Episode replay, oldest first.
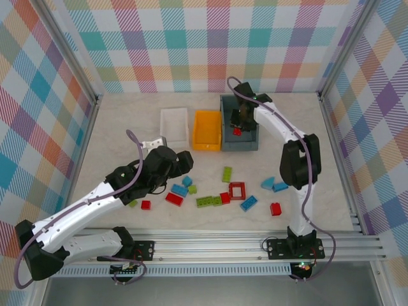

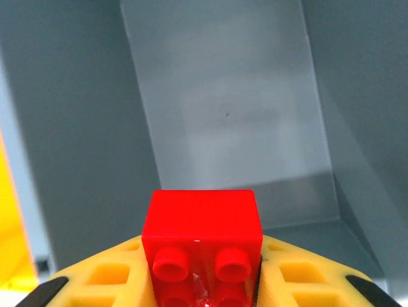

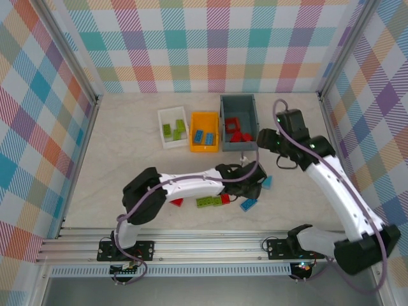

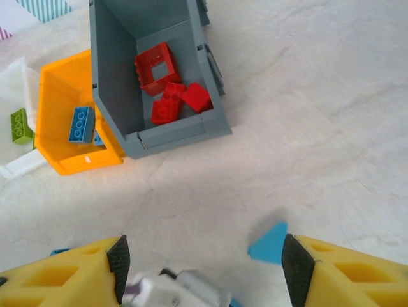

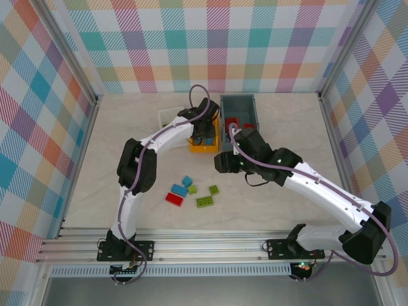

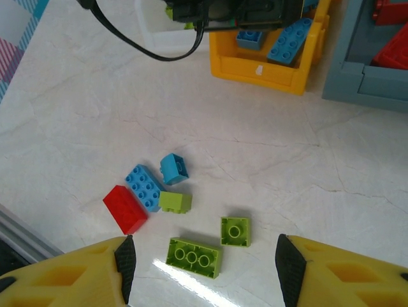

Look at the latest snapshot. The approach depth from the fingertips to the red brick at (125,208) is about 8.1 in.
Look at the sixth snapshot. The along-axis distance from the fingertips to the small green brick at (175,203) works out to 7.1 in.
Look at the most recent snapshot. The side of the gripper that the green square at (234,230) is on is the right.
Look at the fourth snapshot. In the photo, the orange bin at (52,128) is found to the left of the gripper.
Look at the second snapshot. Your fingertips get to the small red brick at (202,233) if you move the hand 0.0 in left, 1.0 in up and 0.8 in back.
